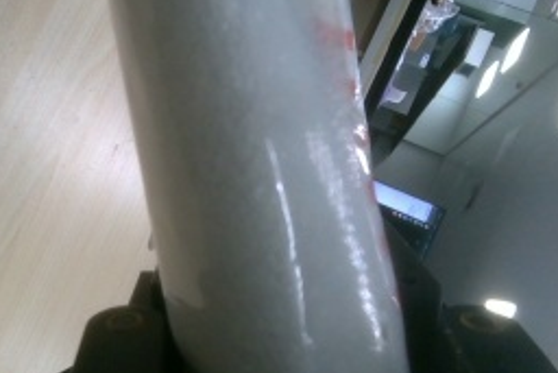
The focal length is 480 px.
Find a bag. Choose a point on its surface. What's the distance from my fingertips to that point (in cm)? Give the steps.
Where the fingertips would meet: pixel (267, 241), depth ~ 11.2 cm
Bag: pixel (260, 190), depth ~ 6.5 cm
Ahead = object depth - fingertip depth = 6.5 - 11.2 = -4.7 cm
Right of the fingertips ~ -0.5 cm
Down from the fingertips ~ -1.0 cm
Straight-line distance = sqrt(ahead**2 + right**2 + down**2) = sqrt((-4.7)**2 + (-0.5)**2 + (-1.0)**2) = 4.8 cm
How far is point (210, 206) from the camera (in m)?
0.067
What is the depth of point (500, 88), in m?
4.024
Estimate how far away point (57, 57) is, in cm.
26.2
